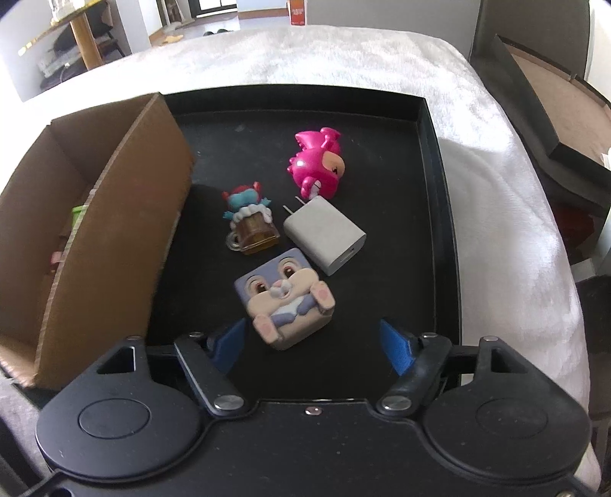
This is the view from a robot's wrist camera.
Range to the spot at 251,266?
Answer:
Around 192 millimeters
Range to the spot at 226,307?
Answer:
Around 178 millimeters
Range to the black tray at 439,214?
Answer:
Around 193 millimeters
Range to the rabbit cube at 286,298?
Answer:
Around 146 millimeters
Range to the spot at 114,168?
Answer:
Around 120 millimeters
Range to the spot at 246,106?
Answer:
Around 274 millimeters
